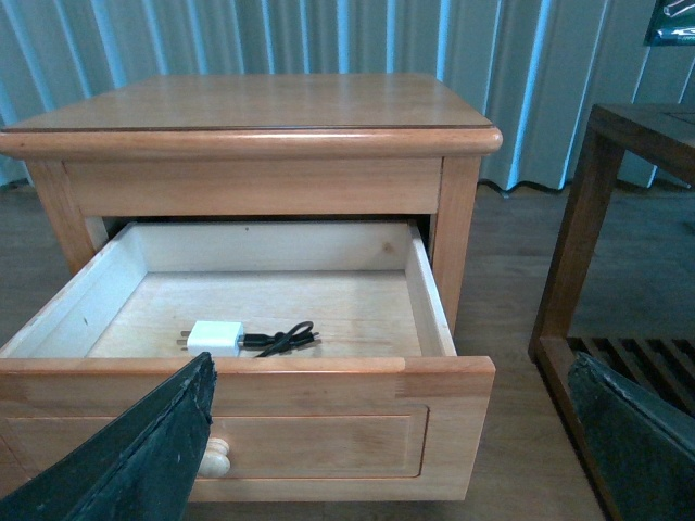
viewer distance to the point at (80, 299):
41.5 cm
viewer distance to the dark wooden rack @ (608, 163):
63.4 cm
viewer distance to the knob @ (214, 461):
28.1 cm
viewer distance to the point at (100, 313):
44.8 cm
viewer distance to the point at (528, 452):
67.2 cm
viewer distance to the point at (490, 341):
90.4 cm
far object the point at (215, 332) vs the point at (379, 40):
The point at (379, 40)
